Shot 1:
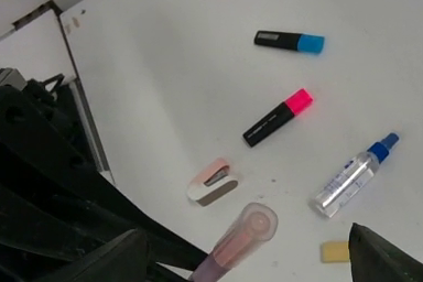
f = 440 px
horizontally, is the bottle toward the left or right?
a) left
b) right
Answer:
b)
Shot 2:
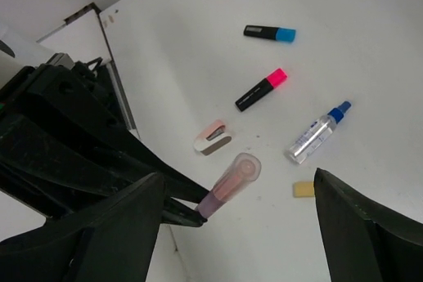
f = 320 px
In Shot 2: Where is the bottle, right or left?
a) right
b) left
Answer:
a)
